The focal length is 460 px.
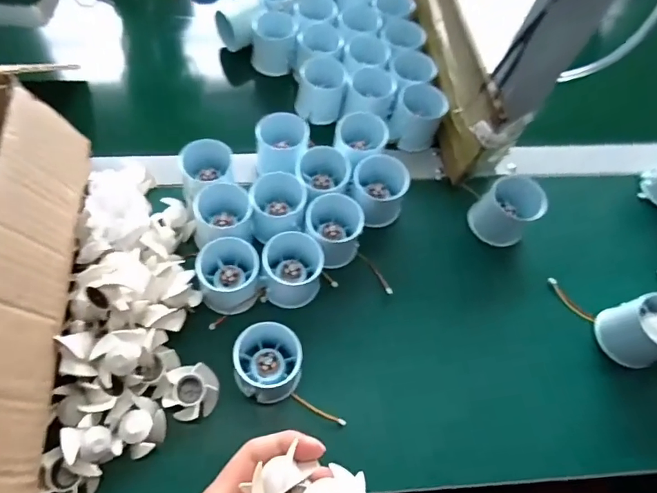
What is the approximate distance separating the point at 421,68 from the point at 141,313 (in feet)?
1.356

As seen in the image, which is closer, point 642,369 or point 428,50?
point 642,369

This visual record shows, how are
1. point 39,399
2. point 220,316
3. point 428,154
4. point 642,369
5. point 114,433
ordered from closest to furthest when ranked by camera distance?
point 39,399 < point 114,433 < point 220,316 < point 642,369 < point 428,154

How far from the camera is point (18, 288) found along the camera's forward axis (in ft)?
0.995

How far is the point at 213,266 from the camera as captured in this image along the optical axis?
415 mm

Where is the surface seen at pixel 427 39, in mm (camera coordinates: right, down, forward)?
(116, -246, 560)

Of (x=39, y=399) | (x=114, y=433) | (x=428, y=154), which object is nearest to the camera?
(x=39, y=399)

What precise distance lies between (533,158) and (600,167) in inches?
3.16

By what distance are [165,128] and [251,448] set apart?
0.819m

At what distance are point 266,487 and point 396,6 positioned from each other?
0.568 meters

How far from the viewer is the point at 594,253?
61.8cm

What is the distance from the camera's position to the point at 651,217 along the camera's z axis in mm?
546

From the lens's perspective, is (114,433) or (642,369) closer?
(114,433)

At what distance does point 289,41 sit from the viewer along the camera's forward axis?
548 millimetres

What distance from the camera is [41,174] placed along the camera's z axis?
1.132 ft

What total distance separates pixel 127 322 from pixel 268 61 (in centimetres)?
36.6

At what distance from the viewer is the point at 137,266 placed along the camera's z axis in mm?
386

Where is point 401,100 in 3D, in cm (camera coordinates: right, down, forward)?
(7.8, -15.9, 51.0)

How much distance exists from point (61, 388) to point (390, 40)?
20.11 inches

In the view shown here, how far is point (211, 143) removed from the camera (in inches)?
17.17

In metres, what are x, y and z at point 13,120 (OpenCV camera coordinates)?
(-0.244, -0.098, 0.334)

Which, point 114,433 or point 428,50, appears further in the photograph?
point 428,50

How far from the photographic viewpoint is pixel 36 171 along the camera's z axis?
1.118 ft
